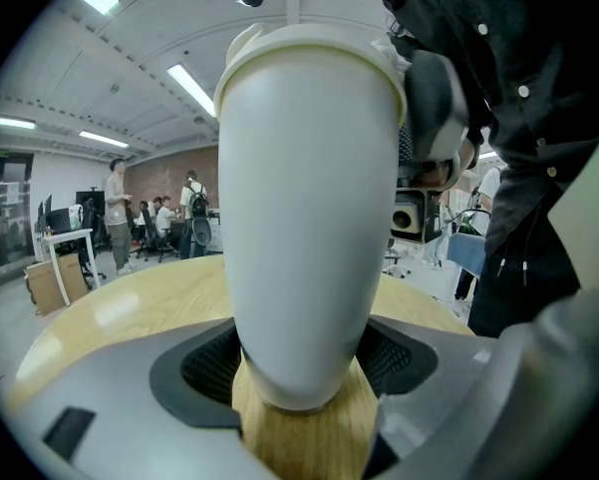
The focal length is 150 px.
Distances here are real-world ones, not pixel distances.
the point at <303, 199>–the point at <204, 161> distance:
14.5 feet
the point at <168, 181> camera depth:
10.4 feet
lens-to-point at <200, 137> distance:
9.9 feet
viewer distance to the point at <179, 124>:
7.8 feet
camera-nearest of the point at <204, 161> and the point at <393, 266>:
the point at <393, 266>
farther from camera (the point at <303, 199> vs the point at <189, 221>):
the point at <189, 221>
